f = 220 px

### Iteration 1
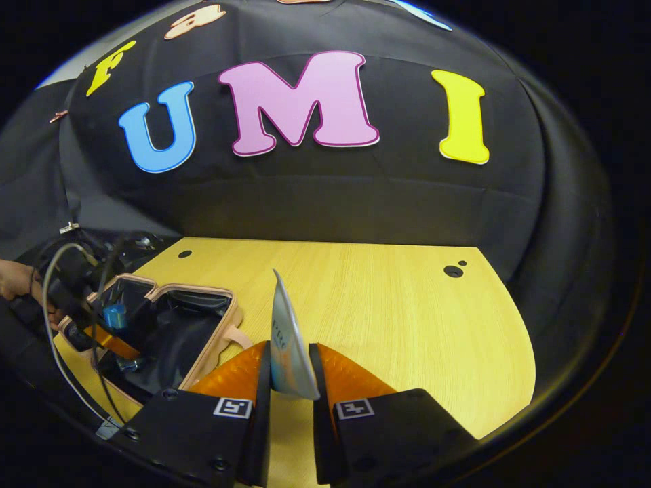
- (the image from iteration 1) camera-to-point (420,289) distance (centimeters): 46.4
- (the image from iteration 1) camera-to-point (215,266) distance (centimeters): 58.1

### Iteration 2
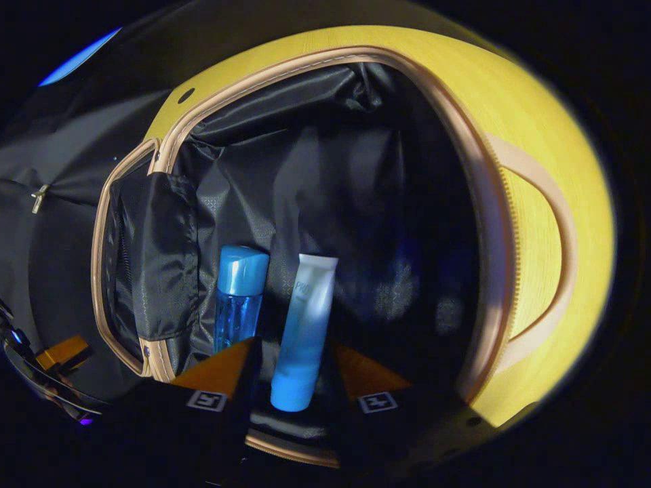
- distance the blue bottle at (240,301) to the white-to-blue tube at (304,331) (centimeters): 5.4
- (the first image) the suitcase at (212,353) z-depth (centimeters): 25.8
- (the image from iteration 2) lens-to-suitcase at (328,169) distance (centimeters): 15.6
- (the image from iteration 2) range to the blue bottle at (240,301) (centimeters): 13.9
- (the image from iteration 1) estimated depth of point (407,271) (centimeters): 52.7
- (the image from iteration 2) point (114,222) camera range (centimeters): 22.3
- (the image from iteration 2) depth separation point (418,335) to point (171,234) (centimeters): 4.1
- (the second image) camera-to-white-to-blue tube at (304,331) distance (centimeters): 11.8
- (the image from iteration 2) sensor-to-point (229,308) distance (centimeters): 13.7
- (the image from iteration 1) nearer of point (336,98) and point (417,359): point (417,359)
